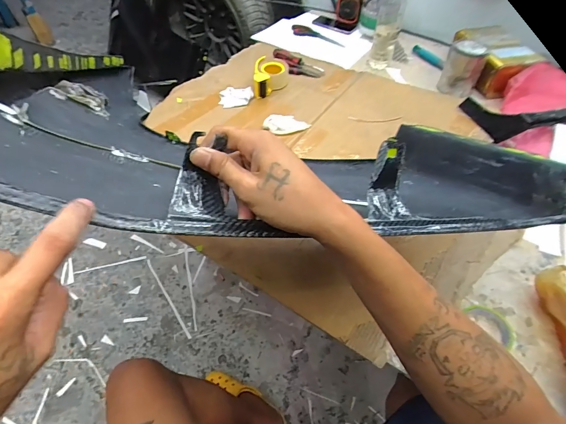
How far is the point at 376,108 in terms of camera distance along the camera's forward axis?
0.984m

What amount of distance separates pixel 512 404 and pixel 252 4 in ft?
5.543

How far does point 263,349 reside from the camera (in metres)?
1.084

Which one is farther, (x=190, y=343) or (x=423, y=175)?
(x=190, y=343)

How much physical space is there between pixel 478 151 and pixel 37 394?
127.4 centimetres

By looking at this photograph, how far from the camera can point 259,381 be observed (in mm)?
1023

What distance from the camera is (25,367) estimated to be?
192 mm

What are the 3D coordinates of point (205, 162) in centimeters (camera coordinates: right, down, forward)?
(-6.7, -4.3, 29.3)

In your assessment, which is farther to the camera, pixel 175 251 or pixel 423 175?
pixel 175 251

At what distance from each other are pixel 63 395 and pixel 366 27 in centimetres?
157.6

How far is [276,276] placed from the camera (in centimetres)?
63.4

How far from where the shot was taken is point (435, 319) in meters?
0.269

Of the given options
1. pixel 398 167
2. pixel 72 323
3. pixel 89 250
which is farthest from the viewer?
pixel 89 250

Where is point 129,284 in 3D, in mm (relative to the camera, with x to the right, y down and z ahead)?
(-546, 257, 1212)

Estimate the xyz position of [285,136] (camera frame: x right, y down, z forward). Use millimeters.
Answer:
(6, -202, 907)

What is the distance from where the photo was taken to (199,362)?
3.450ft

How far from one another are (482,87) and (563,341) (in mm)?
782

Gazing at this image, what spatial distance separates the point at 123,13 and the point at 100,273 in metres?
1.497

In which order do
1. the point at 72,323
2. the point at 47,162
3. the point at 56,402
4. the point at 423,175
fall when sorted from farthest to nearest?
the point at 72,323 > the point at 56,402 > the point at 423,175 > the point at 47,162

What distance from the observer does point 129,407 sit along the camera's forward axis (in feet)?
1.814

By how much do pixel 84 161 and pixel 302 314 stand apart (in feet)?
1.363

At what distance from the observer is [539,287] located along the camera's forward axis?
24.27 inches

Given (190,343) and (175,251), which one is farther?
(175,251)
